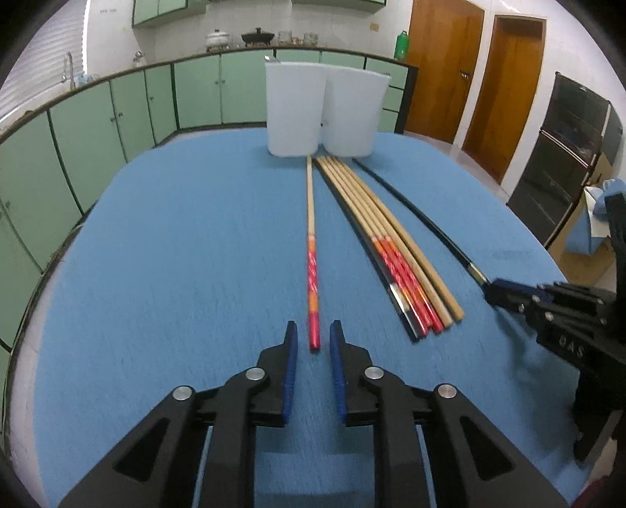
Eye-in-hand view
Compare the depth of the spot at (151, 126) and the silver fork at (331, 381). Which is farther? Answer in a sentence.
I can't tell, because I don't see any silver fork.
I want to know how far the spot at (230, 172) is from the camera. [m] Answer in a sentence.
That's 0.233 m.
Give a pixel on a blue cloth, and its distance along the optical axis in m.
(177, 253), 0.154 m
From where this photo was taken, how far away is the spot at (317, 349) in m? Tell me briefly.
0.121 m from the camera.
